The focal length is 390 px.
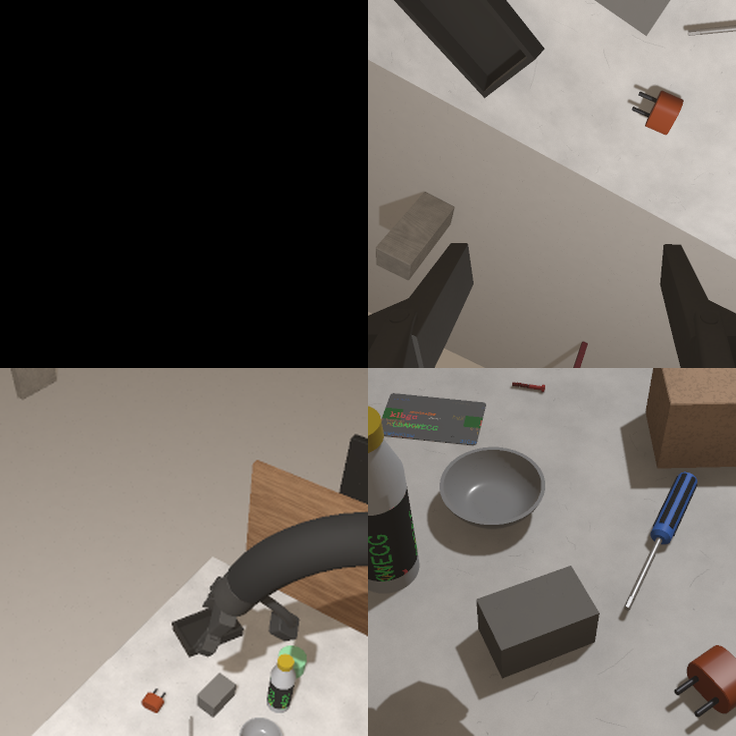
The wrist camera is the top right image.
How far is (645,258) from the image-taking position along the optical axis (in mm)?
2087

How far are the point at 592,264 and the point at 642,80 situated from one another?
2.006 meters

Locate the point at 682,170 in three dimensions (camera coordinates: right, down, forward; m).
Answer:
(0.149, -0.016, 0.437)

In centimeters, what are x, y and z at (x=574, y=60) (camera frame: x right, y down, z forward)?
(2.3, -12.5, 39.8)

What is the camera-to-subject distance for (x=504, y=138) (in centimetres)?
187.1

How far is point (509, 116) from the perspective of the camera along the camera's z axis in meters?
0.482

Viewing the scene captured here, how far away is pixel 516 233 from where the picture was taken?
7.763 feet

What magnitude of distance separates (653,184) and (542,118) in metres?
0.154

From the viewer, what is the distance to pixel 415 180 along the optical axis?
93.59 inches

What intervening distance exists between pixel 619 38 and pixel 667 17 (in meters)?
0.049

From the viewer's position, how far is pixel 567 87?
0.423m

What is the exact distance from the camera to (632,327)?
104.10 inches

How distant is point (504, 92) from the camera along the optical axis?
460 millimetres

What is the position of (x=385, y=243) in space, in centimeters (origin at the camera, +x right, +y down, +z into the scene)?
(-85.9, 31.1, 215.5)

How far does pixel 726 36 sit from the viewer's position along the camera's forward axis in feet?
1.069
